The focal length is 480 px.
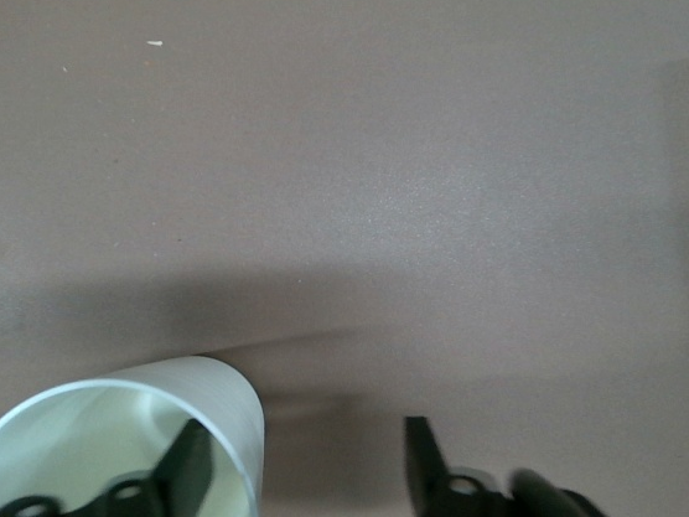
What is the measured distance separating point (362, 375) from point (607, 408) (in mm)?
101

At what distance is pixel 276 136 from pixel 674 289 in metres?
0.174

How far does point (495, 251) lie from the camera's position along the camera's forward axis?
19.6cm

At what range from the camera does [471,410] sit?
0.195 m

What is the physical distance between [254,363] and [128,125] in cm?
11.0

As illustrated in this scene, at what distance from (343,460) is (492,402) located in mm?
65

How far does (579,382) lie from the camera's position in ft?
0.643

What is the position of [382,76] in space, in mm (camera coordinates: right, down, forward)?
(15, -74, 196)

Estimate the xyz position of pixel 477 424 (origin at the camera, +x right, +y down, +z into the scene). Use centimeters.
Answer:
(5.4, 6.7, 19.5)

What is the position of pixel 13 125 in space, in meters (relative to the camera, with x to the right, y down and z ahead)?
(-0.137, -0.055, 0.193)

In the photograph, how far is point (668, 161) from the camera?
0.649 ft

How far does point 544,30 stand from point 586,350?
0.434 ft

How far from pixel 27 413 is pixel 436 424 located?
14.3 centimetres

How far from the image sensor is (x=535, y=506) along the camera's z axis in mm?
103

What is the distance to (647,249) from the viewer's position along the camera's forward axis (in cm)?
19.7

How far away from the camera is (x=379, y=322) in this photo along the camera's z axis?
7.67 inches

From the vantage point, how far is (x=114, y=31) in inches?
7.67

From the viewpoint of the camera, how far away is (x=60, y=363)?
19.3 cm
